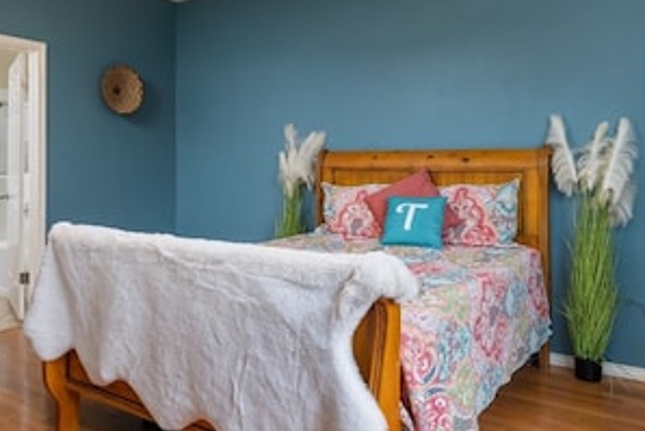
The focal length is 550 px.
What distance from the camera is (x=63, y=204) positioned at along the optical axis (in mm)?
4017

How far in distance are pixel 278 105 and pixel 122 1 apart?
1535 millimetres

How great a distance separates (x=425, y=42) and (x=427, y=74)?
0.22 m

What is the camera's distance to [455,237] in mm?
3213

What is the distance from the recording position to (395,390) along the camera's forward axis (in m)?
1.55

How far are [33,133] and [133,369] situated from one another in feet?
8.22

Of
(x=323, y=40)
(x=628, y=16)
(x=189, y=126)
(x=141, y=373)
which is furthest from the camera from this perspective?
(x=189, y=126)

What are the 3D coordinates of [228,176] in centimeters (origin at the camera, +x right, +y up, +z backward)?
(-80, 34, -463)

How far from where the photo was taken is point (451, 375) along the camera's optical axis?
1.88 metres

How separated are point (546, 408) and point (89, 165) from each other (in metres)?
3.44

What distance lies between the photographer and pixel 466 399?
6.59 ft

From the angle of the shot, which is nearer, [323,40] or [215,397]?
[215,397]

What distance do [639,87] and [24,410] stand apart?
3.49 meters

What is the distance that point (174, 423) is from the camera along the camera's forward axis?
193 cm

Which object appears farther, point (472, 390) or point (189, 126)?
point (189, 126)

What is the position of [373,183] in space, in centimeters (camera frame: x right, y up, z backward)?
(34, 24, -379)

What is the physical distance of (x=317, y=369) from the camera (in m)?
1.54

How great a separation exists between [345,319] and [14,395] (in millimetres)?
2147

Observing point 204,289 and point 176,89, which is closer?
point 204,289

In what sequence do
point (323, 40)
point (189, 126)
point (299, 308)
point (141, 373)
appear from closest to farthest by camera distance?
point (299, 308), point (141, 373), point (323, 40), point (189, 126)

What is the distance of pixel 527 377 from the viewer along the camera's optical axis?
3127 millimetres

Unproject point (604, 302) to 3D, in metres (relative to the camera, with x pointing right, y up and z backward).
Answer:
(1.44, -0.43, -2.95)

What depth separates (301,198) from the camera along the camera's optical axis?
13.8ft
